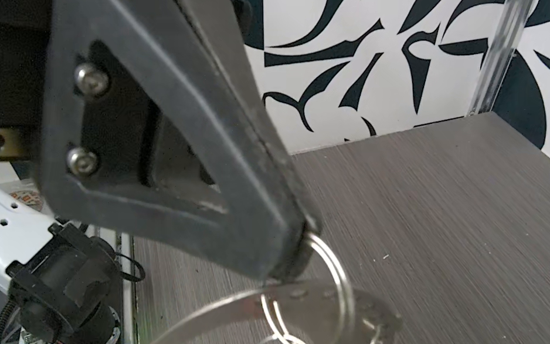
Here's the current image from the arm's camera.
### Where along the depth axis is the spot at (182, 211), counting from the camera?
0.092 m

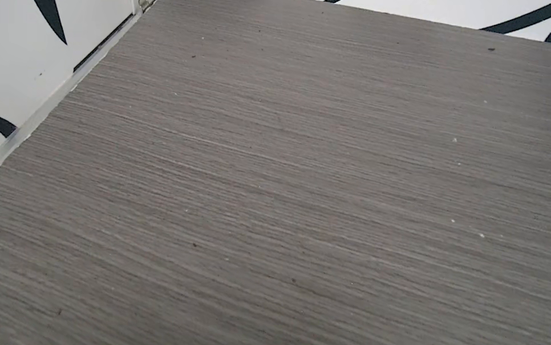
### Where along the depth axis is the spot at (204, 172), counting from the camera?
0.239 m

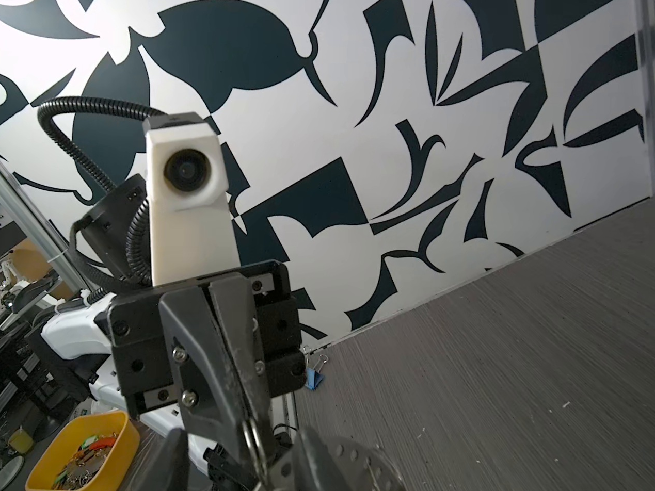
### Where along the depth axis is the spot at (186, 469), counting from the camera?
0.070 m

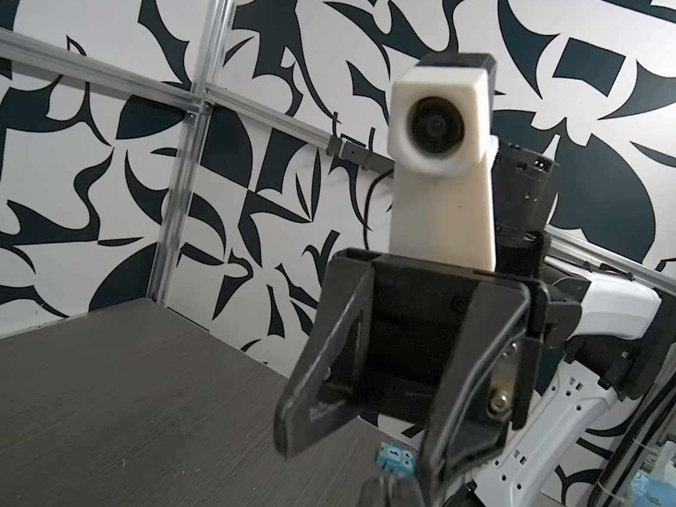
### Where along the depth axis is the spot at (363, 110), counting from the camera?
0.779 m

